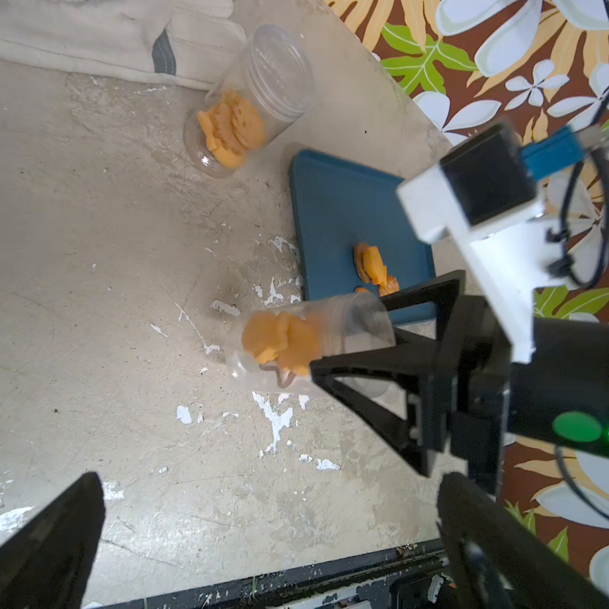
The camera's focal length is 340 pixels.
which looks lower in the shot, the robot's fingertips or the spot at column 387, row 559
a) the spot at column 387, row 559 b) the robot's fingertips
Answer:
a) the spot at column 387, row 559
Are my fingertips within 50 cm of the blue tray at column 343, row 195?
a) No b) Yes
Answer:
b) Yes
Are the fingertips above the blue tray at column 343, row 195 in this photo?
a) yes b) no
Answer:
b) no
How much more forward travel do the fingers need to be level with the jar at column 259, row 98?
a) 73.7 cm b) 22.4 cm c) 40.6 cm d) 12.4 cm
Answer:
b) 22.4 cm
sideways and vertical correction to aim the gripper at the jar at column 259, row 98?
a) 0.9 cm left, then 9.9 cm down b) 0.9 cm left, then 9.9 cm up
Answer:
b) 0.9 cm left, then 9.9 cm up
